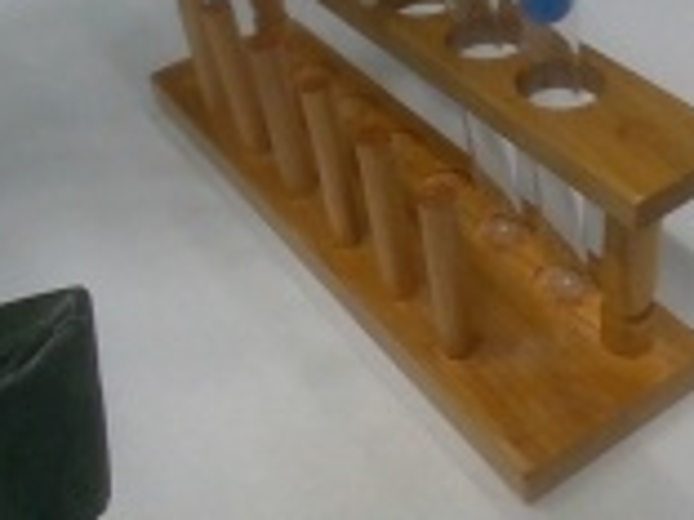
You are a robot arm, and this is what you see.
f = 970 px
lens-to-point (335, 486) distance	26 centimeters.
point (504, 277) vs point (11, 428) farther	Point (504, 277).
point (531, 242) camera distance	30 centimeters.
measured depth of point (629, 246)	23 centimeters.
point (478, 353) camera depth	27 centimeters.
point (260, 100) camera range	34 centimeters.
